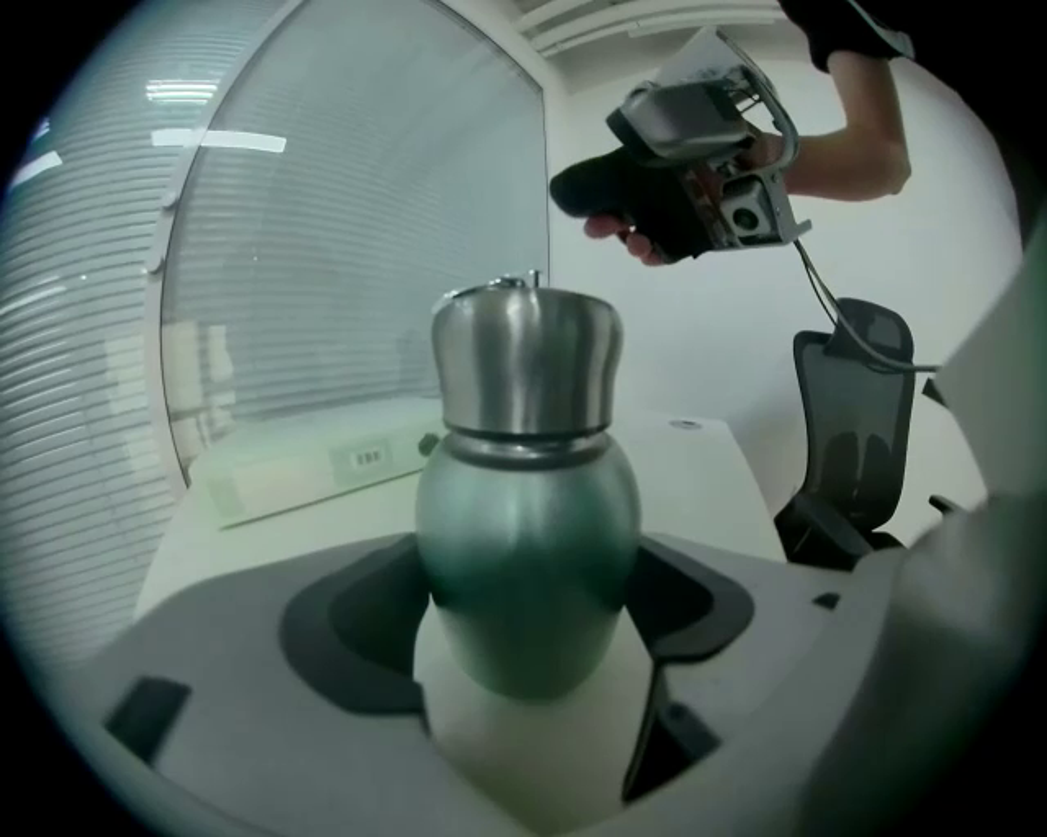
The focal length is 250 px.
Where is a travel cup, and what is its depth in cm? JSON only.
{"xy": [529, 556], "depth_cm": 6.8}
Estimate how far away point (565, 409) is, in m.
0.071
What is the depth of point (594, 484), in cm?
7.4
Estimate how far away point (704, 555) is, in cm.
7.4
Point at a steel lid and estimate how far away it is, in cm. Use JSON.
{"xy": [525, 360], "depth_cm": 6.6}
